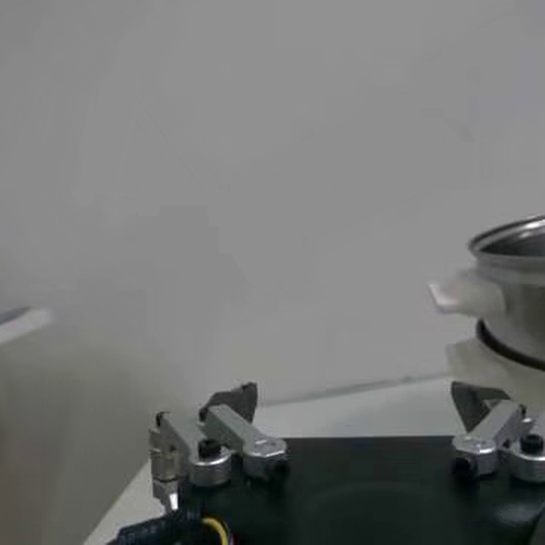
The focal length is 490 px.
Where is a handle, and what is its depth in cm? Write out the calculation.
Pixel: (468, 295)
Edges: (431, 293), (502, 293)
Size in pixels = 502 - 431 = 71 px
True size ~ 5.3 cm
Depth = focal length * true size / size in pixels = 490 * 5.3 / 71 = 36.6 cm
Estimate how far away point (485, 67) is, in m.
0.62
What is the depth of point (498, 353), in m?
0.34
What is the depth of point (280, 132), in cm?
65.8
